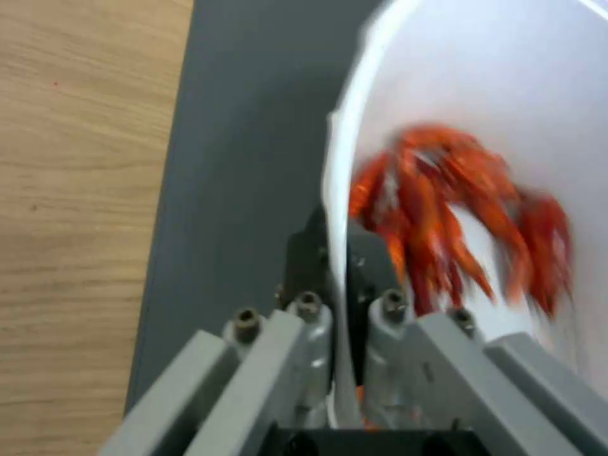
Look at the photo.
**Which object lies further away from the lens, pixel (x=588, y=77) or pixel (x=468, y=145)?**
pixel (x=468, y=145)

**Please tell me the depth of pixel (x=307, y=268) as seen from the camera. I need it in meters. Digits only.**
0.112

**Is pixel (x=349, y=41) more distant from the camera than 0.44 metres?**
No.

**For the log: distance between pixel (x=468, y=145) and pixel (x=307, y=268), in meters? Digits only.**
0.160

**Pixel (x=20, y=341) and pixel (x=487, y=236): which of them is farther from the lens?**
pixel (x=487, y=236)

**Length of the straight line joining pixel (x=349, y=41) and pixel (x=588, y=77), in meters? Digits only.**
0.165

